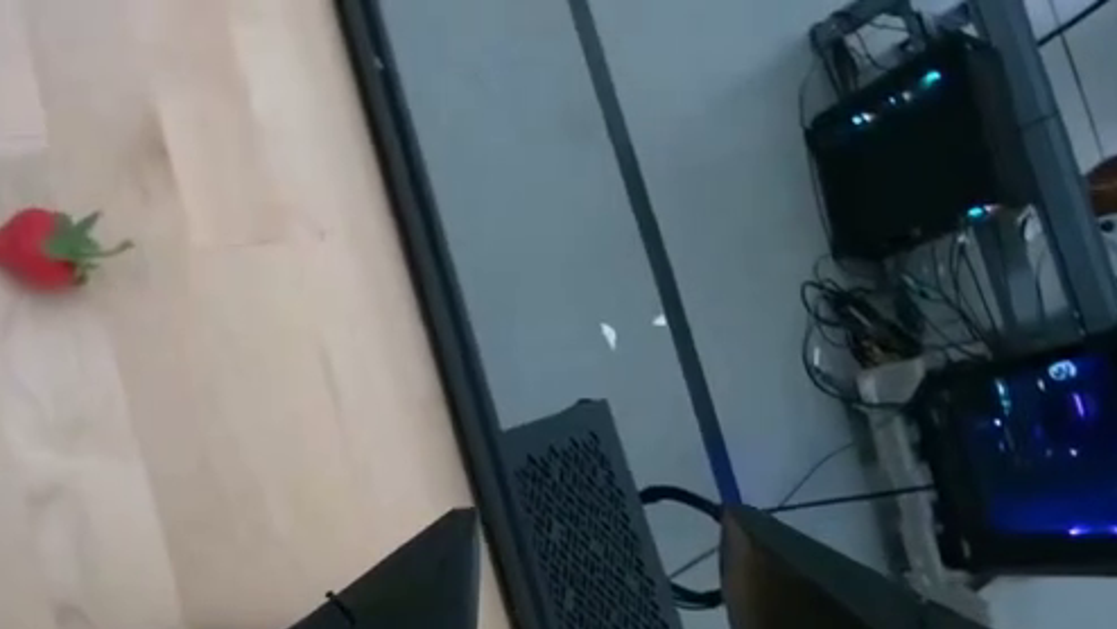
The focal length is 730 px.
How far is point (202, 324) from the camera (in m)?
0.356
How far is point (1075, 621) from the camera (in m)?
2.679
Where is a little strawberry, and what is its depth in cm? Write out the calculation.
Position in the image: (39, 247)
Edge pixels: (12, 277), (94, 213)
Size in pixels = √((94 - 12)² + (277 - 213)²) = 104 px
True size ≈ 4.3 cm
Depth = focal length · true size / size in pixels = 730 · 4.3 / 104 = 30.2 cm
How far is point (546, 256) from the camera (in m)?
1.640
